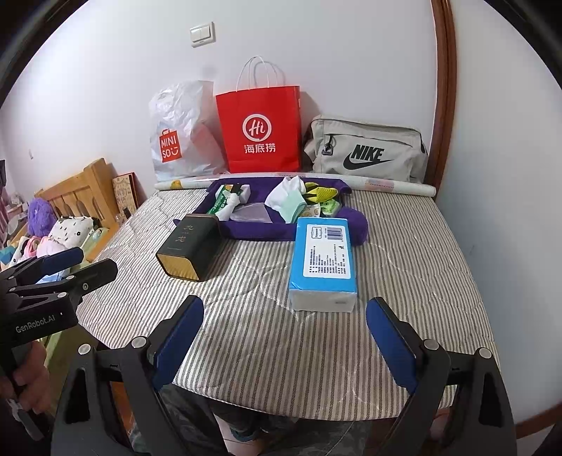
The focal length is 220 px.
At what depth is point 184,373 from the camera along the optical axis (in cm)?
23.3

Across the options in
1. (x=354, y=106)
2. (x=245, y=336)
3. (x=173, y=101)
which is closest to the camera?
(x=245, y=336)

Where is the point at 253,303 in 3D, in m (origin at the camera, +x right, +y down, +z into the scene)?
(-0.049, 0.099, 0.318)

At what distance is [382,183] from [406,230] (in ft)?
0.54

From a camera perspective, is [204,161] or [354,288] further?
[204,161]

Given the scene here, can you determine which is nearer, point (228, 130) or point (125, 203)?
point (228, 130)

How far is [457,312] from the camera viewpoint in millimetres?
267

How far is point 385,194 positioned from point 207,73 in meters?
0.69

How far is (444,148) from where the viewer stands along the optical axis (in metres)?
0.55

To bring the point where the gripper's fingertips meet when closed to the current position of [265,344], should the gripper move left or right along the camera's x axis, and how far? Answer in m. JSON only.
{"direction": "left", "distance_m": 0.029}

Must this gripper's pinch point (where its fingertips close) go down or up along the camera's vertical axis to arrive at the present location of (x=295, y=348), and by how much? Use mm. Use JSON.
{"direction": "down", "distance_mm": 111}

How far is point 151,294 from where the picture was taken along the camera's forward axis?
1.094 ft

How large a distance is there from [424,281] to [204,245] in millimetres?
398

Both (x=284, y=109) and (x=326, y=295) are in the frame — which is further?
(x=284, y=109)

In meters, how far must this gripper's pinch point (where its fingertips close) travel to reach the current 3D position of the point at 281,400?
0.18

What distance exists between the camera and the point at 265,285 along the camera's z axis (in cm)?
34.4

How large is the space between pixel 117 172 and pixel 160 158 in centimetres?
50.3

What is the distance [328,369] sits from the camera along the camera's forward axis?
0.24 m

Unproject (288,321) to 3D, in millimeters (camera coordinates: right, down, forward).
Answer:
(5, 119, 295)

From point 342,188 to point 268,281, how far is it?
29.6cm

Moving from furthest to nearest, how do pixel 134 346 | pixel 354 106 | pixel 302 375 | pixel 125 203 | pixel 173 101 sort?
1. pixel 125 203
2. pixel 354 106
3. pixel 173 101
4. pixel 302 375
5. pixel 134 346

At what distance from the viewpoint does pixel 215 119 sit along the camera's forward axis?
23.02 inches

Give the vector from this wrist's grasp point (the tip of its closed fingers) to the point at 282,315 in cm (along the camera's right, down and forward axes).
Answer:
(-0.6, 7.6, 17.3)

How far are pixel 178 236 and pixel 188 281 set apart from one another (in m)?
0.08

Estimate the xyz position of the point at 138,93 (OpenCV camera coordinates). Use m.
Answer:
(-0.588, -0.580, 0.562)

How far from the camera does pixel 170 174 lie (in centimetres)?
61.5

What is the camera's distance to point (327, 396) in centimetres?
21.0
